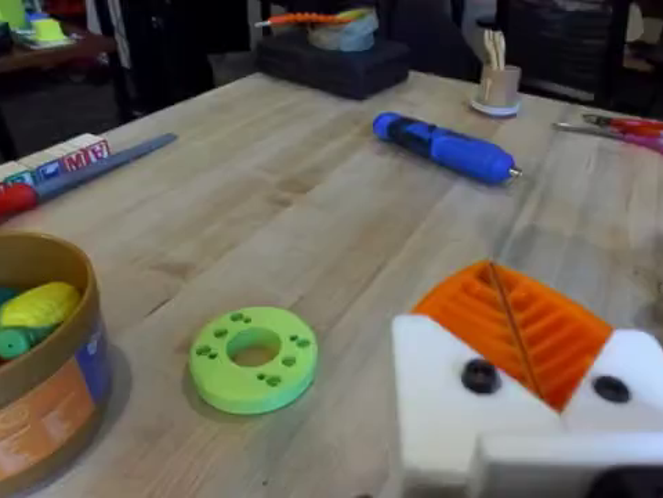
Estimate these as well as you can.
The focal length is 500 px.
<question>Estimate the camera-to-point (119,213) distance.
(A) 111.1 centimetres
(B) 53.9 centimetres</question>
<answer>(B)</answer>
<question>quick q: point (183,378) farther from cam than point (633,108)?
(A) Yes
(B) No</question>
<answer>(B)</answer>
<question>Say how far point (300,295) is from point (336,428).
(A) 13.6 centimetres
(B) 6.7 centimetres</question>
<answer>(A)</answer>
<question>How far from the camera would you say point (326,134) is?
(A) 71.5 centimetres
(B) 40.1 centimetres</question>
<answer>(A)</answer>
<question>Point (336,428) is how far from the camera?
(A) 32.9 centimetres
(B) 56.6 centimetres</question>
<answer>(A)</answer>
